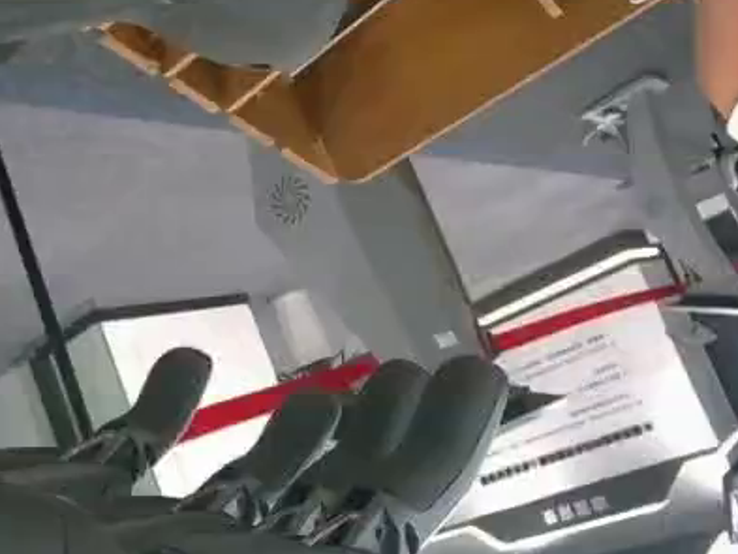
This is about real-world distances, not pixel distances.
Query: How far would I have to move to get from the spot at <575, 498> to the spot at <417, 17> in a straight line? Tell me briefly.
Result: ~756 centimetres
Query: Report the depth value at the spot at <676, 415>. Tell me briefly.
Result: Looks like 704 centimetres.
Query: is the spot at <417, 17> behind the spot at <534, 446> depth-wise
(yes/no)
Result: no
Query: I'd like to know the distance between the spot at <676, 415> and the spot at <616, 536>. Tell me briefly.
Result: About 119 centimetres apart.
